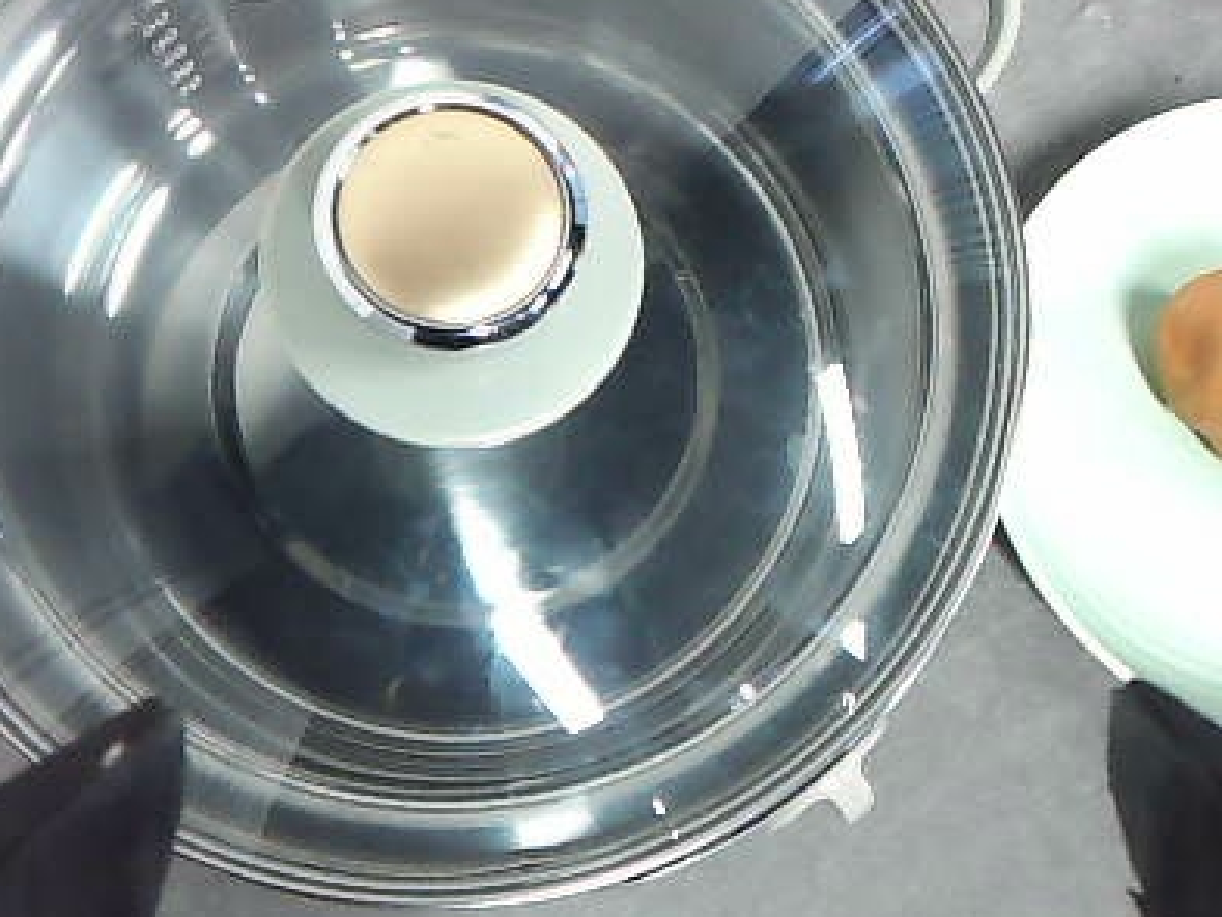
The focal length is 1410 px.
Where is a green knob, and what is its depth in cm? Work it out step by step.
Pixel: (446, 259)
Edge pixels: (263, 234), (638, 293)
Size in the image = √((638 − 263)² + (293 − 234)²) = 380 px
Real size ≈ 7.0 cm
Depth = focal length × real size / size in the image = 1410 × 7.0 / 380 = 26.0 cm
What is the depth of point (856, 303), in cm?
37.1
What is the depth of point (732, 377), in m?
0.40
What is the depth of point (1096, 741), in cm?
43.6
